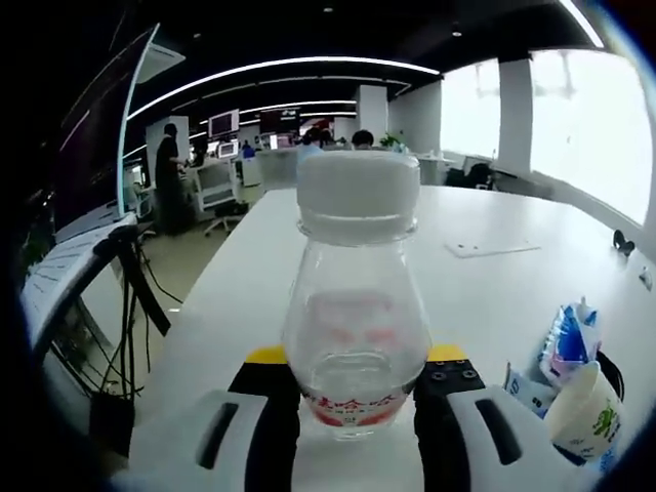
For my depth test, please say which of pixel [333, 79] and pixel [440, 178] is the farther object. Pixel [333, 79]
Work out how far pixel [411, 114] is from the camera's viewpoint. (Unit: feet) 14.6 feet
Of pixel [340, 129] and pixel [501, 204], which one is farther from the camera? Pixel [340, 129]
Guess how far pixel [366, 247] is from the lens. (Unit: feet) 0.2 feet
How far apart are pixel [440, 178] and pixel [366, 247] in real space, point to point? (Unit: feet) 10.3 feet
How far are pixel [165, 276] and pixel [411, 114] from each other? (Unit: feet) 19.0 feet
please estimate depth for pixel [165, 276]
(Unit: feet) 5.2 feet
